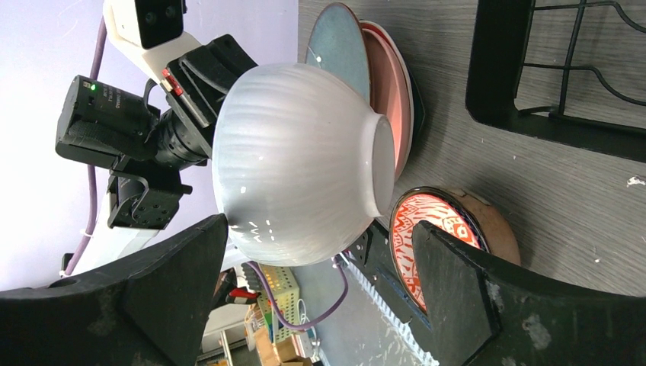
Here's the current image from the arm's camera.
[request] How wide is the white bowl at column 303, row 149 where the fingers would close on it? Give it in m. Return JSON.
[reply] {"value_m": 0.092}
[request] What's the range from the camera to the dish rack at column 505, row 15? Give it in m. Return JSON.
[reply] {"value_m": 0.215}
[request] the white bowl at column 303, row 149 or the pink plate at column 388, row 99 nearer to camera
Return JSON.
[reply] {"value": "white bowl"}
